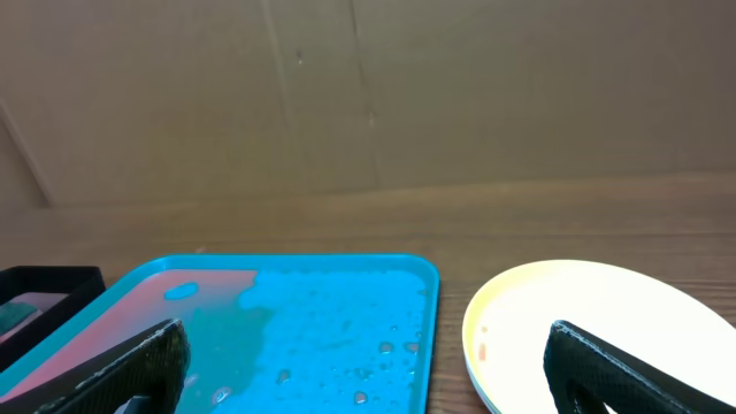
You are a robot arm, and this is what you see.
- the spot at pixel x=504, y=245/the plain beige wall at x=519, y=93 farther from lens: The plain beige wall at x=519, y=93.
- foreground pick, the spot at pixel x=635, y=280 vs the spot at pixel x=303, y=37: The spot at pixel x=635, y=280.
- the spot at pixel x=290, y=358 range from camera: 335 mm.
- sensor-to-spot at pixel x=173, y=236 distance: 624 mm.
- distance camera to the spot at pixel x=639, y=373: 66 mm.
- dist the plain beige wall at x=519, y=93 to the spot at pixel x=639, y=373: 537 mm.
- straight-line distance the spot at pixel x=514, y=54 to the spot at pixel x=173, y=236: 601 mm.
